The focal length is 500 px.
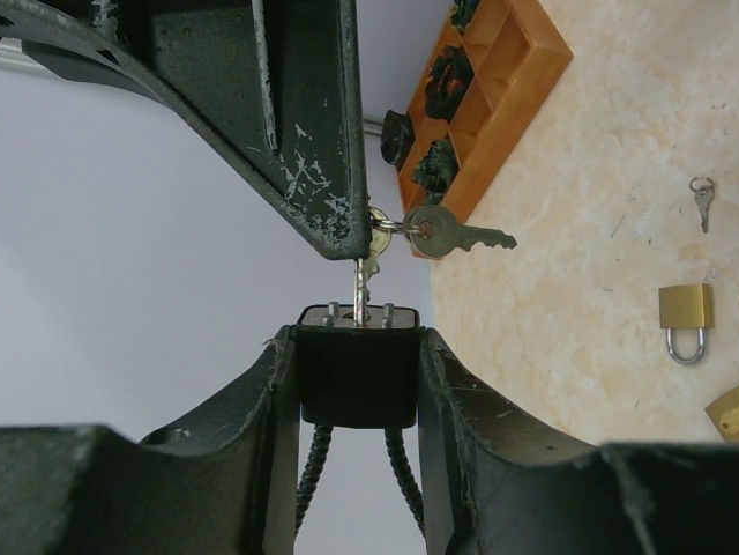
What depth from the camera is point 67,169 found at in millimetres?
733

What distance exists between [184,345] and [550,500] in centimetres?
69.2

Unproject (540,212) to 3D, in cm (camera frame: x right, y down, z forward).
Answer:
(18.9, -7.2, 55.3)

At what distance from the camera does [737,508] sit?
31mm

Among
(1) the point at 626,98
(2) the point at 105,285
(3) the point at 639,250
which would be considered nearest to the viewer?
(3) the point at 639,250

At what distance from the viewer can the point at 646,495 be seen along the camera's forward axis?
0.115ft

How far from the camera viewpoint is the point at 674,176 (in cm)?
39.3

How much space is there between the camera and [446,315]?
0.75 meters

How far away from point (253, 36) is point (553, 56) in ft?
1.61

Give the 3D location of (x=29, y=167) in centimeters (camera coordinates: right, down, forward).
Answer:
(-49.9, -16.2, 71.7)

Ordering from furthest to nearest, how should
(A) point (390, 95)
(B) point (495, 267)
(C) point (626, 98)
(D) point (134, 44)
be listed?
(A) point (390, 95) → (B) point (495, 267) → (C) point (626, 98) → (D) point (134, 44)

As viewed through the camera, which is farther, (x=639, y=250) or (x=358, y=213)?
(x=639, y=250)

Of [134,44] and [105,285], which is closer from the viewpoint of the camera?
[134,44]

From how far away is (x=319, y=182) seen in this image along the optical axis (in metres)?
0.13

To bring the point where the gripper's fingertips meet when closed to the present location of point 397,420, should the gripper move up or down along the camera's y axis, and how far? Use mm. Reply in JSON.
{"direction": "down", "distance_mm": 19}

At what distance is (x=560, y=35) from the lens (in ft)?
1.80

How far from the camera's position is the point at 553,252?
1.721ft

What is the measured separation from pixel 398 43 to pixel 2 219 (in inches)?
25.05

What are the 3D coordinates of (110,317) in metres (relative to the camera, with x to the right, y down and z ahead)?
(-0.350, 0.054, 0.665)

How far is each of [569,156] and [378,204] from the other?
405mm

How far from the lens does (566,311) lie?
0.50 meters

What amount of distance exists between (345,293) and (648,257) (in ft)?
1.52

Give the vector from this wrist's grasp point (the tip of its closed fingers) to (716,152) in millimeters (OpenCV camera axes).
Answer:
(254, -110, 212)

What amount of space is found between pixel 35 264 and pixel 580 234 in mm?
682

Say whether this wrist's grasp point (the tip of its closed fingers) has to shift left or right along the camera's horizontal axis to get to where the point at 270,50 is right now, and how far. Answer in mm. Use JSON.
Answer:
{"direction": "left", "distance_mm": 22}

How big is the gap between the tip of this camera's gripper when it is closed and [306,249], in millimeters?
660

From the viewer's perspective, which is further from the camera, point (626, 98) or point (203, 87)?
point (626, 98)
